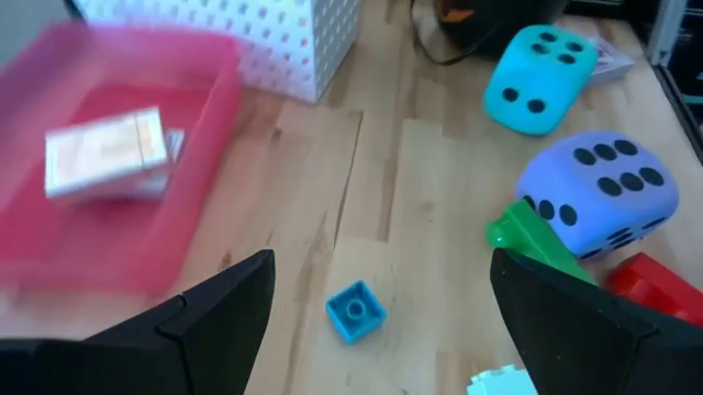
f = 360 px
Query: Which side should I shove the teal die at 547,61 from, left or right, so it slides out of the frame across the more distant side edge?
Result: Right.
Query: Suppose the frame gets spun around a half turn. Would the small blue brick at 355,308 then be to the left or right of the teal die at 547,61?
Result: Right.
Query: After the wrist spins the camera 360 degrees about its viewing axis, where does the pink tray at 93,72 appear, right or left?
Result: Left.
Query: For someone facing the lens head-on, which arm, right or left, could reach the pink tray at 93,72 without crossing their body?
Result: Right.
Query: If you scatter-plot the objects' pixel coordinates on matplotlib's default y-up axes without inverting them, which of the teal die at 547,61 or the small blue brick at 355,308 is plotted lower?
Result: The teal die.
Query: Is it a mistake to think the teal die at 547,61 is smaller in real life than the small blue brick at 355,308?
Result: Yes.
